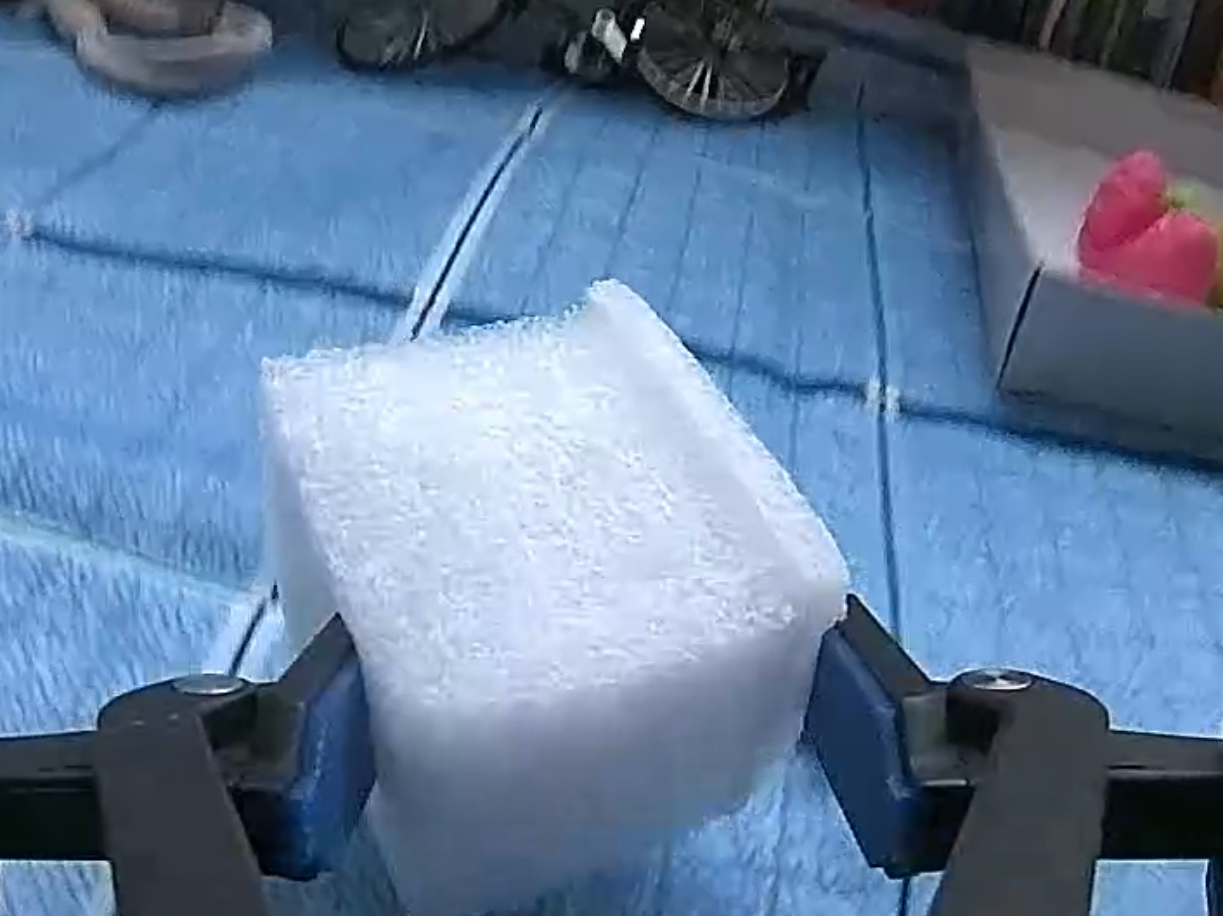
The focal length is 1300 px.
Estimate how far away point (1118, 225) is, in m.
0.346
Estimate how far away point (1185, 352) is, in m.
0.302
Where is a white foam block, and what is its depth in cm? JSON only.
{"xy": [551, 539], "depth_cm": 13.5}
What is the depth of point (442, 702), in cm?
11.7
